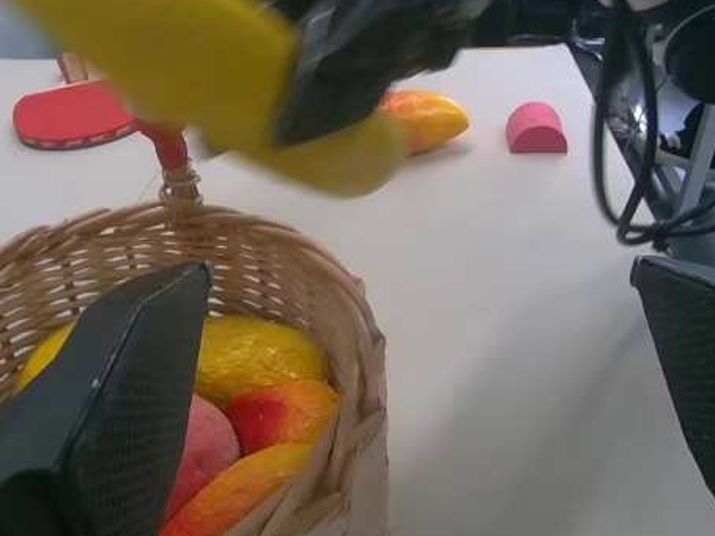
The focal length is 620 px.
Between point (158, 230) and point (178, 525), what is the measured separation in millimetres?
170

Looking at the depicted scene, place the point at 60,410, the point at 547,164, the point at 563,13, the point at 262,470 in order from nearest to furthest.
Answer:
the point at 60,410, the point at 262,470, the point at 563,13, the point at 547,164

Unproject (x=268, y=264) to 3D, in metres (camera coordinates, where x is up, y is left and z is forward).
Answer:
(0.002, 0.044, 0.309)

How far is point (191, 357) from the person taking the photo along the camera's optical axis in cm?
9.3

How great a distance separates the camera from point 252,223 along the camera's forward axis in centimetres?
30.3

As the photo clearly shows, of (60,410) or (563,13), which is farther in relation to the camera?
(563,13)

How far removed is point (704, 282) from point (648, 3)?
23.5 centimetres

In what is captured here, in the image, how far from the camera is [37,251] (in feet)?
0.992

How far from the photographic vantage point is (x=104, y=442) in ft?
0.204

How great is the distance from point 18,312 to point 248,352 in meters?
0.116

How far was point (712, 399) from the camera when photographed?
3.18 inches

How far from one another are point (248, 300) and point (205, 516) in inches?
6.10

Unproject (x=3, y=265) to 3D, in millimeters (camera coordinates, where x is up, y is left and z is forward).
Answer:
(1, 169, 295)

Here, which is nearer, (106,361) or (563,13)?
(106,361)

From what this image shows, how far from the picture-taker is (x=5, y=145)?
62.6 centimetres

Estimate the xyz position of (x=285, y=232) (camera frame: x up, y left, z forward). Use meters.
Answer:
(0.017, 0.033, 0.289)

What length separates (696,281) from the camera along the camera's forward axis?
0.277ft

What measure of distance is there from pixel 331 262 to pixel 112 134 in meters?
0.437

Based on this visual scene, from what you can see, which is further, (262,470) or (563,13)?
(563,13)

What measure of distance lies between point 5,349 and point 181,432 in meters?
0.256

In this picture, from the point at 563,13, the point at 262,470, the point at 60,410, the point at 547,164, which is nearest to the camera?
the point at 60,410

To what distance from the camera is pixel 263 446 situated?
0.792ft

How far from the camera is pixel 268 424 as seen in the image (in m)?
0.252
